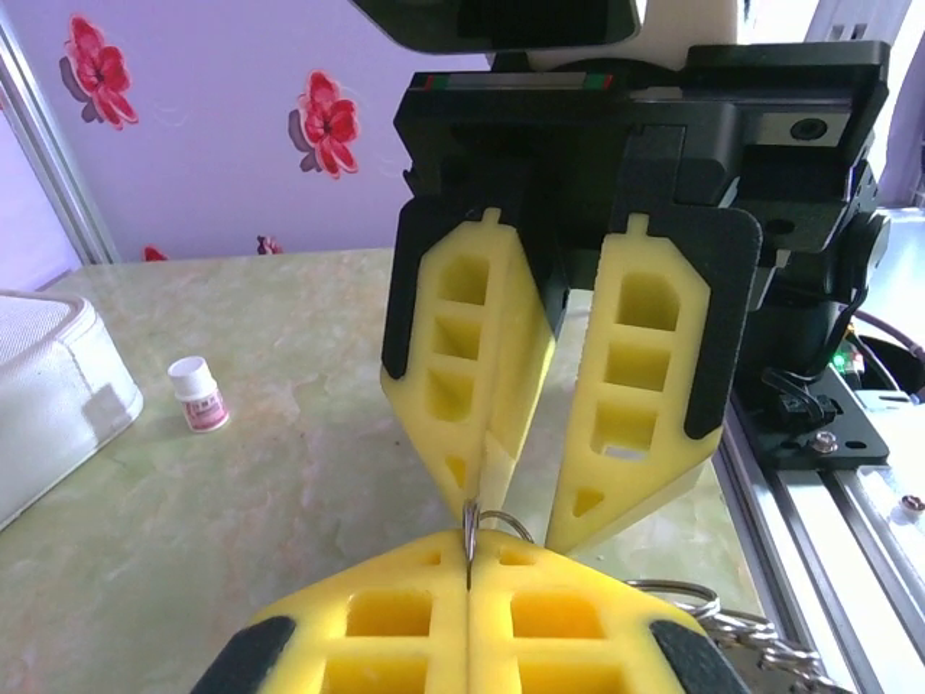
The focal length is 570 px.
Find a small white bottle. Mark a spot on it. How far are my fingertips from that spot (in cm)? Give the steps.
Where the fingertips would meet: at (469, 524), depth ~ 9.5 cm
Small white bottle: at (194, 383), depth ~ 39.4 cm
Forward = object depth - fingertip depth = 39.4 - 9.5 = 29.9 cm
Right of the fingertips ~ -18.8 cm
Down from the fingertips ~ -0.4 cm
Straight-line distance = sqrt(forward**2 + right**2 + down**2) = sqrt(29.9**2 + (-18.8)**2 + (-0.4)**2) = 35.3 cm
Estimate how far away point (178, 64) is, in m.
0.648
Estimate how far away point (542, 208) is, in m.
0.128
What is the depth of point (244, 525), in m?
0.335
